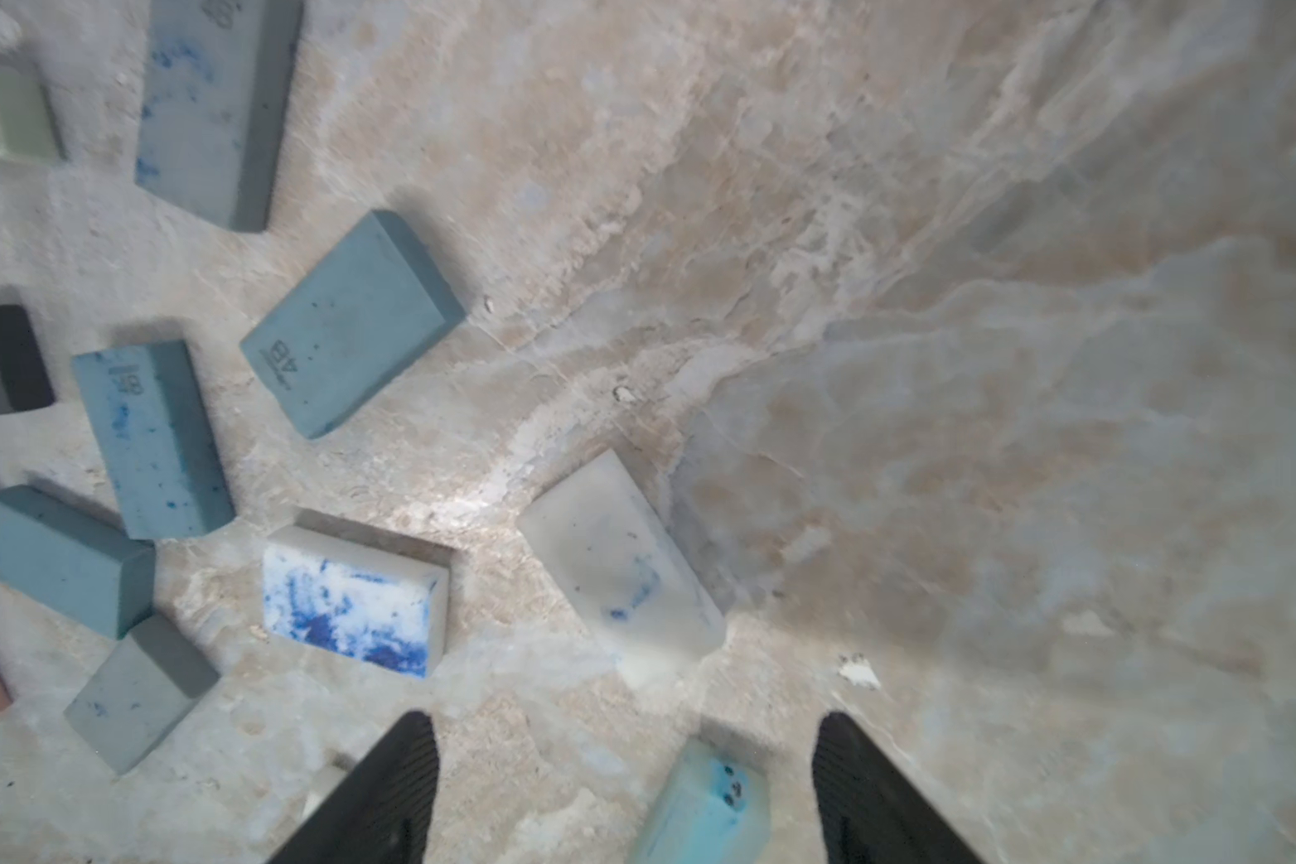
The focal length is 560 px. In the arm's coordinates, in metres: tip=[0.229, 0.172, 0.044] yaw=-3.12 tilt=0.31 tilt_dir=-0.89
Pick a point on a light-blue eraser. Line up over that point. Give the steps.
Light-blue eraser: pixel (697, 833)
Spot straight below the gripper: (656, 658)
Offset right in the image ~ 0.009 m
Offset up in the image ~ -0.037 m
Image right, in the arm's axes = (cos(yaw), sin(yaw)) = (cos(-3.12), sin(-3.12)) = (-1.000, -0.022)
Image up, in the arm's axes = (-sin(yaw), cos(yaw)) = (0.022, -1.000)
Move = offset right * image right + offset up * image up = 0.009 * (-1.000, -0.022) + (-0.037) * (0.022, -1.000) = (-0.010, 0.037) m
New position = tip + move = (0.229, 0.172) + (-0.010, 0.037) = (0.219, 0.209) m
Length of the move = sqrt((-0.010)**2 + 0.037**2) = 0.038 m
Lined up before moving (within 0.02 m)? 0.038 >= 0.02, so no
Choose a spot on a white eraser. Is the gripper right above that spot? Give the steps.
White eraser: pixel (618, 566)
Spot straight below the gripper: (656, 658)
Offset right in the image ~ -0.009 m
Offset up in the image ~ 0.019 m
Image right, in the arm's axes = (cos(yaw), sin(yaw)) = (cos(-3.12), sin(-3.12)) = (-1.000, -0.022)
Image up, in the arm's axes = (-sin(yaw), cos(yaw)) = (0.022, -1.000)
Move = offset right * image right + offset up * image up = -0.009 * (-1.000, -0.022) + 0.019 * (0.022, -1.000) = (0.009, -0.019) m
New position = tip + move = (0.229, 0.172) + (0.009, -0.019) = (0.238, 0.153) m
Length of the move = sqrt(0.009**2 + (-0.019)**2) = 0.021 m
Lined up (within 0.02 m)? 0.021 >= 0.02, so no
